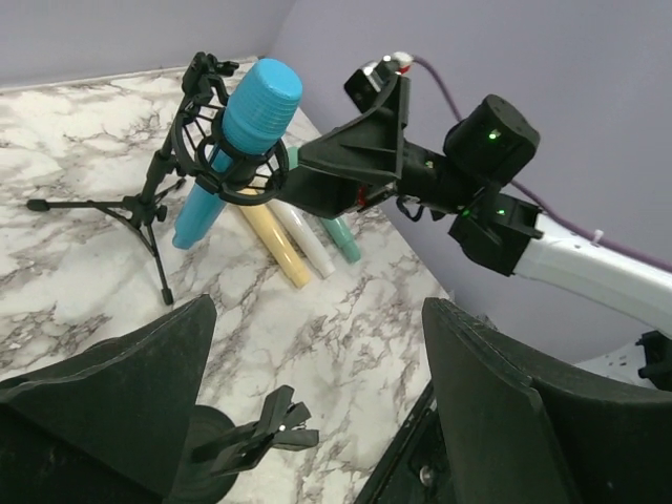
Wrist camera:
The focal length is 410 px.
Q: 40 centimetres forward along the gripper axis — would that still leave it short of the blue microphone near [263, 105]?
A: no
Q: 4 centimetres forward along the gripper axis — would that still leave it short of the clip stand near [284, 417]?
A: no
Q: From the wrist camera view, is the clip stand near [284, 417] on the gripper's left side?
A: yes
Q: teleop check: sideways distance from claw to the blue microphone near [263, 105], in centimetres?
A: 4.5 centimetres to the left or so.
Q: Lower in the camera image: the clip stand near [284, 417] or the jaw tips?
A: In the camera image, the clip stand near [284, 417] appears lower than the jaw tips.
